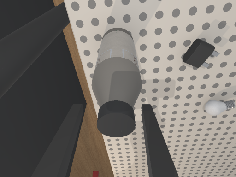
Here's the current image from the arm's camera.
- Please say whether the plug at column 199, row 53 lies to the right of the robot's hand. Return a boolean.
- True
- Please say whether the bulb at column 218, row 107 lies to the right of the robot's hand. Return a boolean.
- True
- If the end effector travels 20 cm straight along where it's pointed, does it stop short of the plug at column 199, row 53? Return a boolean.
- False
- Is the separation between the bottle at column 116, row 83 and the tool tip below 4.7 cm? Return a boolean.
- True
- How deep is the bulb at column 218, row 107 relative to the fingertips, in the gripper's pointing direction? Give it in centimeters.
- 12.8 cm.
